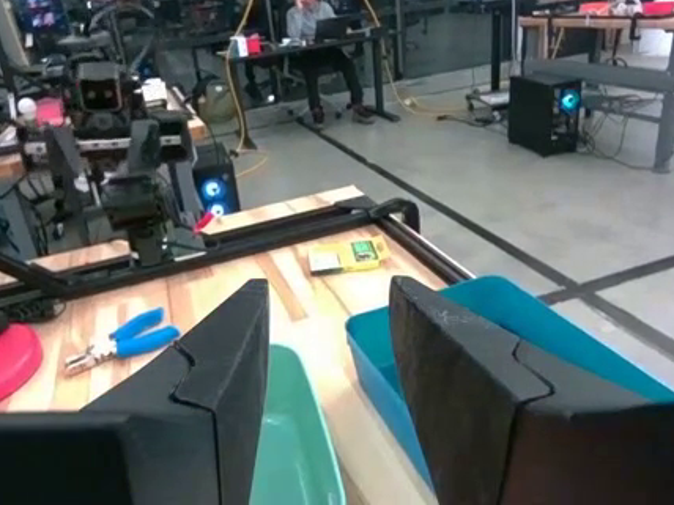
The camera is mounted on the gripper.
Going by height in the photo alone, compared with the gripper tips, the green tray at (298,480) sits lower.
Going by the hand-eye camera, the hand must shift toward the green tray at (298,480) down.
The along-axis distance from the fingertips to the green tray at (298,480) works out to 22.3 centimetres.
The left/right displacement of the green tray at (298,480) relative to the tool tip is 0.4 centimetres to the left.
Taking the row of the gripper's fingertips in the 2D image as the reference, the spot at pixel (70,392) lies below it.
